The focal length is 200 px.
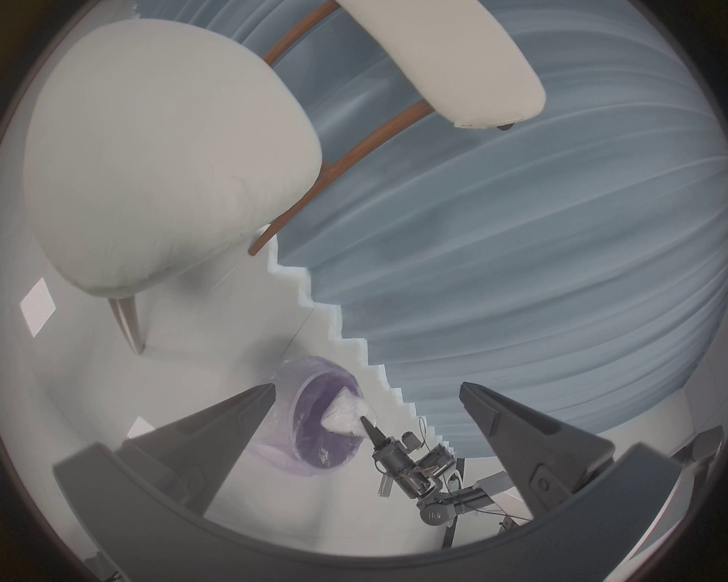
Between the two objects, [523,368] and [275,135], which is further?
[523,368]

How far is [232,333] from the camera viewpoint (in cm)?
46.5

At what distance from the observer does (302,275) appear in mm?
730

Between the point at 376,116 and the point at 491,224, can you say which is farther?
the point at 491,224

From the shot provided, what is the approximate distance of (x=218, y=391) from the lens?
38.4cm

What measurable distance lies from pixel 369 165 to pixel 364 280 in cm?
31.3

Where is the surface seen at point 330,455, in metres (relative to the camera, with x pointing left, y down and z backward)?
(0.069, 0.345, -0.334)

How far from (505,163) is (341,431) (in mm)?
692

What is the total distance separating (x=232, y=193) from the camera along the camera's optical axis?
12.1cm

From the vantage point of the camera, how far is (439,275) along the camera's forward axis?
1.889 ft

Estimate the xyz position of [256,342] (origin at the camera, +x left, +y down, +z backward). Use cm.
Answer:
(31.1, 14.8, -51.7)

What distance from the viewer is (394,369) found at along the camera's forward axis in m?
0.912

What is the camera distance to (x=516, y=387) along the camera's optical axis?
0.713m

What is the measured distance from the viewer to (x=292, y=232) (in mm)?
589

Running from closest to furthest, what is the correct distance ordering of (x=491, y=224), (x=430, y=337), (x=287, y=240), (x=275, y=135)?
(x=275, y=135)
(x=491, y=224)
(x=287, y=240)
(x=430, y=337)

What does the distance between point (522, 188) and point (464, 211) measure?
154 millimetres

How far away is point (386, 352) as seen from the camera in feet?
2.700

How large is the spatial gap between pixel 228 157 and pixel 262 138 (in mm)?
59

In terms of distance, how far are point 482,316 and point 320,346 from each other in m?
0.598

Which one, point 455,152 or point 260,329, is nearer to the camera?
point 455,152

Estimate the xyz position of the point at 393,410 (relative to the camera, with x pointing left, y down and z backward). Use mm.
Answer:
(-162, 645, -952)

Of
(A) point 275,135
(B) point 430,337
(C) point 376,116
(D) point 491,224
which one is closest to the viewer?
(A) point 275,135

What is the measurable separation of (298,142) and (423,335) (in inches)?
28.13
